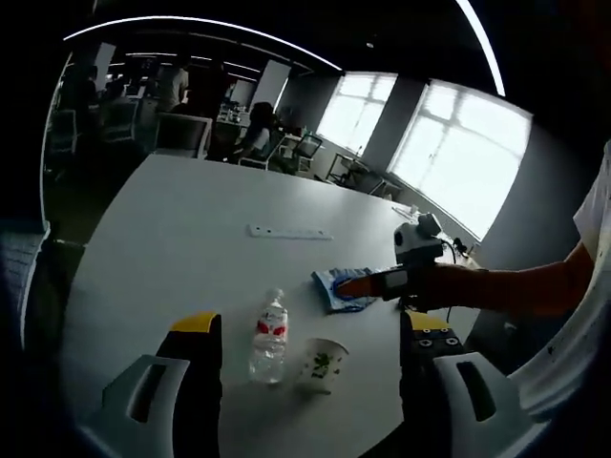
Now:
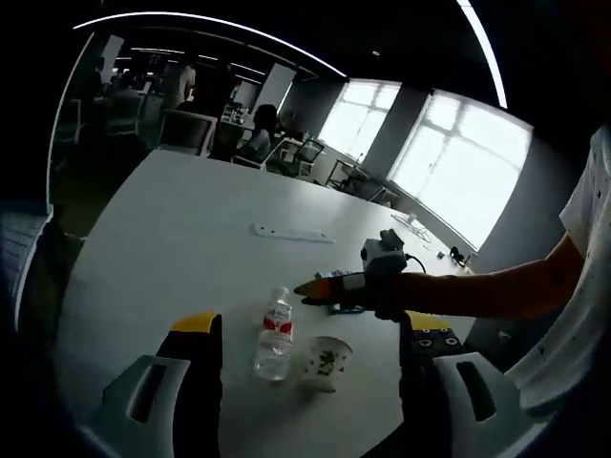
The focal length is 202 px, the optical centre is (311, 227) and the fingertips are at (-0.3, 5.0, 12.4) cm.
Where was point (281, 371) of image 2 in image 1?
[276, 374]
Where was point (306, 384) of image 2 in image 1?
[302, 386]
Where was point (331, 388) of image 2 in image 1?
[326, 391]
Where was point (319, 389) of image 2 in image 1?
[315, 391]
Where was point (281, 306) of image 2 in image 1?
[274, 309]
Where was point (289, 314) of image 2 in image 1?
[284, 316]
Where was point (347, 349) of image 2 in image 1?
[342, 351]
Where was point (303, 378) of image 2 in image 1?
[298, 380]
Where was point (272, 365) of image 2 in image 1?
[267, 368]
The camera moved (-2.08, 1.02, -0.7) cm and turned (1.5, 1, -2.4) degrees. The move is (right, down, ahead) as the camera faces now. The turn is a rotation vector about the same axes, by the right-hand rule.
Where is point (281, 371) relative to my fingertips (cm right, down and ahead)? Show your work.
Match in image 1: (276, 374)
Lens distortion: too large to triangulate
Estimated depth: about 24.0 cm
Right of the camera: about -4.4 cm
Down from the camera: about 21.3 cm
From the fingertips = (right, down, depth) - fingertips = (-4.4, 21.3, 24.0) - (-0.3, 5.0, 12.4) = (-4.1, 16.3, 11.6) cm
Between the fingers? no
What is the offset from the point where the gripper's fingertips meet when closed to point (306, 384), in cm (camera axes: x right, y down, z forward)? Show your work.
Match in image 1: (302, 386)
Lens distortion: too large to triangulate
Estimated depth: about 23.5 cm
Right of the camera: about -0.7 cm
Down from the camera: about 23.4 cm
From the fingertips = (right, down, depth) - fingertips = (-0.7, 23.4, 23.5) - (-0.3, 5.0, 12.4) = (-0.4, 18.4, 11.1) cm
Between the fingers? no
